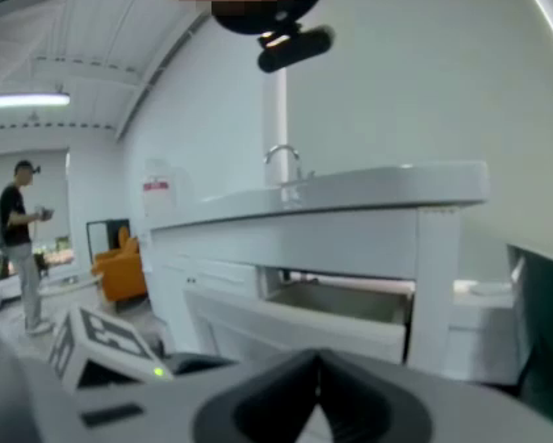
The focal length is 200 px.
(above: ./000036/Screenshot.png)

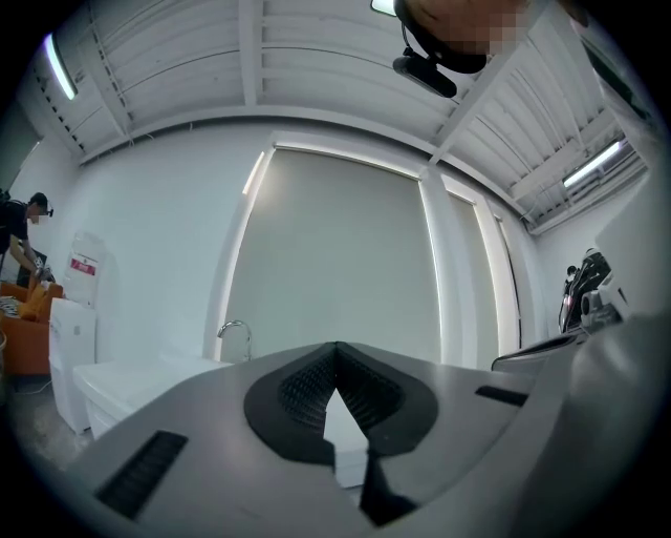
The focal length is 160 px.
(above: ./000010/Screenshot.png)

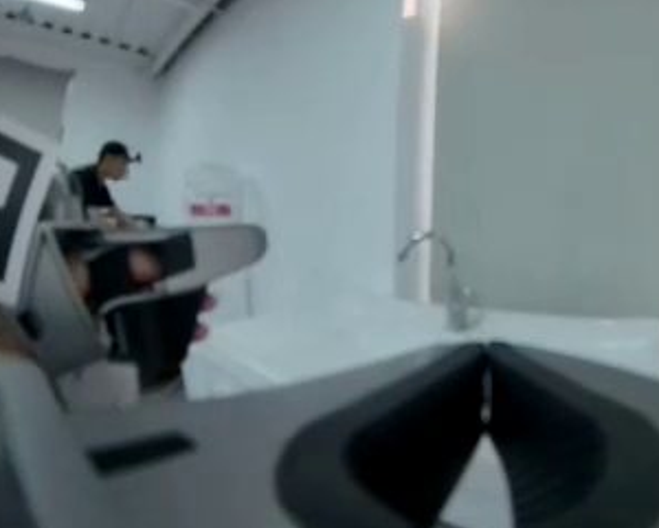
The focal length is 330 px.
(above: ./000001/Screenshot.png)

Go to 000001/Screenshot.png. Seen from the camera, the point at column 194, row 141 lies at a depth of 264 centimetres.
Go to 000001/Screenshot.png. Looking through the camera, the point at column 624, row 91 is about 55 centimetres away.
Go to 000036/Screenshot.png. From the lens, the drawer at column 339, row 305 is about 35 centimetres away.
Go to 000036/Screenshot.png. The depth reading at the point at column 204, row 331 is 26 centimetres.
